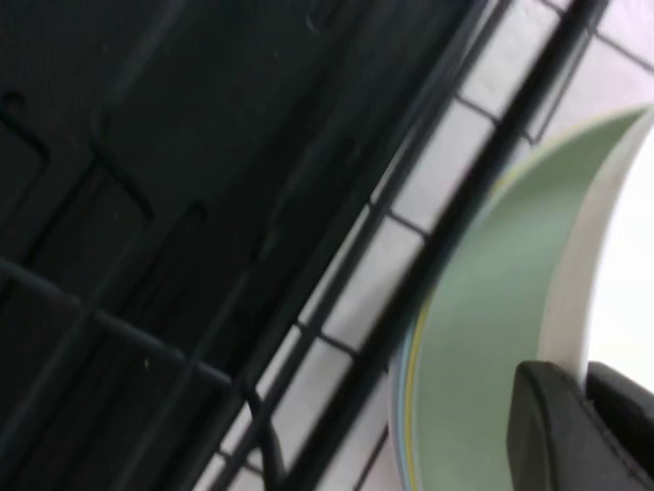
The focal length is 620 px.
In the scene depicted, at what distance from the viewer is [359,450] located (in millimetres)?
213

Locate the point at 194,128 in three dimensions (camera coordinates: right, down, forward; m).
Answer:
(-0.045, -0.041, 0.209)

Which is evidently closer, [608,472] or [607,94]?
[608,472]

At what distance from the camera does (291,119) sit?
0.215m

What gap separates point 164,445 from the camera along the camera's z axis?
0.649 feet

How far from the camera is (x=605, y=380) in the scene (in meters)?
0.105

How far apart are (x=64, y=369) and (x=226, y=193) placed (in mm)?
75

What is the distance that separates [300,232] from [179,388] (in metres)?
0.064

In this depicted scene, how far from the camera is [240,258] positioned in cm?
20.8

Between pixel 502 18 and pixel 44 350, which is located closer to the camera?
pixel 44 350

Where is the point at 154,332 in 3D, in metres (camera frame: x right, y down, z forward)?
(-0.056, 0.026, 0.201)

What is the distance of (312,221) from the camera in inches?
8.39

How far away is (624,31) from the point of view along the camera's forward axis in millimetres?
244

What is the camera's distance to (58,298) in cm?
19.7

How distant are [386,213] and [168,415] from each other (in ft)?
0.326

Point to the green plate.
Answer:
(489, 338)

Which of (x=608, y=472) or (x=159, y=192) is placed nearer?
(x=608, y=472)

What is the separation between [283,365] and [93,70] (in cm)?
11.5
